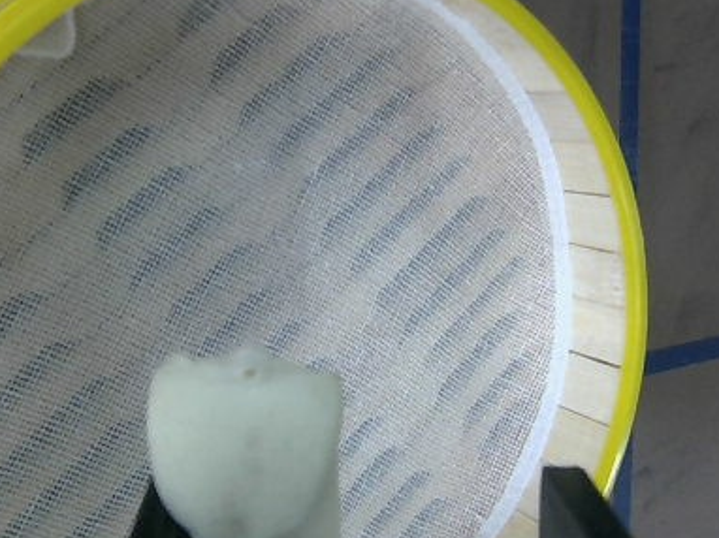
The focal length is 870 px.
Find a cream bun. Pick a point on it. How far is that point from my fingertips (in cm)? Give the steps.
Where the fingertips would meet: at (365, 511), depth ≈ 16.0 cm
Cream bun: at (247, 478), depth ≈ 13.6 cm
Ahead = object depth - fingertip depth = 13.6 - 16.0 = -2.4 cm
Right of the fingertips ≈ -2.0 cm
Down from the fingertips ≈ -1.4 cm
Total distance = √(ahead² + right² + down²) = √((-2.4)² + (-2.0)² + (-1.4)²) = 3.4 cm
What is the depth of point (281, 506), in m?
0.136
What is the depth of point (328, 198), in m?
0.262
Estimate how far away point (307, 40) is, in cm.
25.0
